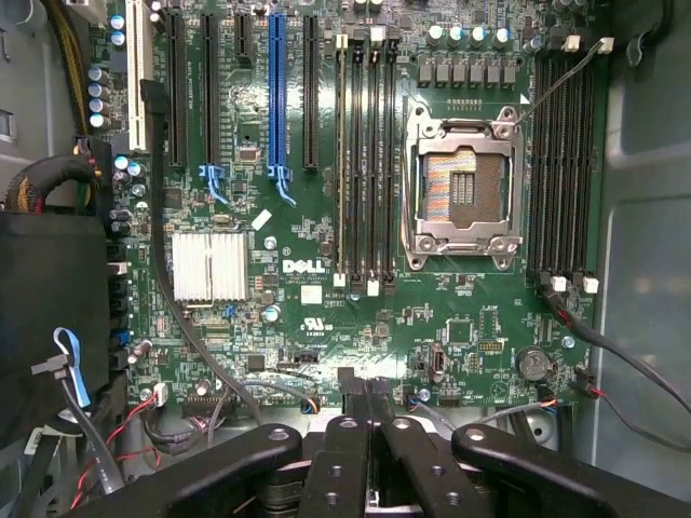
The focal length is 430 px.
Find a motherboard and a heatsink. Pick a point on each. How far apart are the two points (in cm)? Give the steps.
Motherboard: at (373, 215), depth ~ 26.8 cm
Heatsink: at (209, 261), depth ~ 26.2 cm
Gap in the image plane ~ 10.5 cm
Depth gap = 26.8 - 26.2 = 0.6 cm
Straight-line distance = sqrt(gap in the image plane**2 + depth gap**2) = sqrt(10.5**2 + 0.6**2) = 10.5 cm
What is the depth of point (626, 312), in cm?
25.5
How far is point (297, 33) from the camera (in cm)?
26.1
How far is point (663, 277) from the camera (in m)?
0.229
